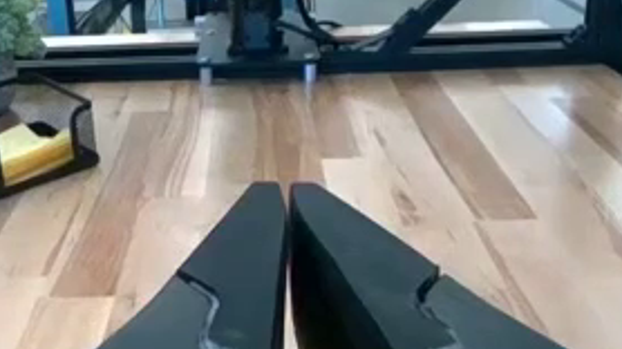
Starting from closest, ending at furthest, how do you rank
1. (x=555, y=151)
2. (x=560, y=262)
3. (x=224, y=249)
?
1. (x=224, y=249)
2. (x=560, y=262)
3. (x=555, y=151)

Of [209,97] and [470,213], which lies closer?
[470,213]

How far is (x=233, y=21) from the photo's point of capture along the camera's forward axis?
75.9 cm

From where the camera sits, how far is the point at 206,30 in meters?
0.832

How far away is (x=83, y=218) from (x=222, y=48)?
333 mm

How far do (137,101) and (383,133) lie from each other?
0.811 feet

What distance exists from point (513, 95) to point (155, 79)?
14.35 inches

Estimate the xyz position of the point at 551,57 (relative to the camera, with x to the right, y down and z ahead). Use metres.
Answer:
(0.252, -0.126, 0.790)

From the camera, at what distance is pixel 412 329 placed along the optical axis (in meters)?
0.066

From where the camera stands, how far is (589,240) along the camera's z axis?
0.482m

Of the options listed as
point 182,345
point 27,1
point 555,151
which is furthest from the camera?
point 27,1

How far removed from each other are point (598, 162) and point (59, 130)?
43.9cm

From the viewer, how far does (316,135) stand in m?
0.628

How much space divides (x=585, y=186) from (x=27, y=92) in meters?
0.538

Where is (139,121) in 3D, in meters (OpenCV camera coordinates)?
(-0.159, -0.049, 0.657)

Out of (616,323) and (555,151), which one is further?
(555,151)

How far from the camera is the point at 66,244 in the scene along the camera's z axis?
46.8cm

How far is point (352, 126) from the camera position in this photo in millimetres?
649

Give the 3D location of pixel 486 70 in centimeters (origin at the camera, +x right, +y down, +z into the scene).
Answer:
(18.3, -11.2, 78.2)

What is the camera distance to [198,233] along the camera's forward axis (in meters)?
0.485

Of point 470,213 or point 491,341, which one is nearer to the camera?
point 491,341

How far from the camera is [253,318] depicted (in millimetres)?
66

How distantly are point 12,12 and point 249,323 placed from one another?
64.3cm
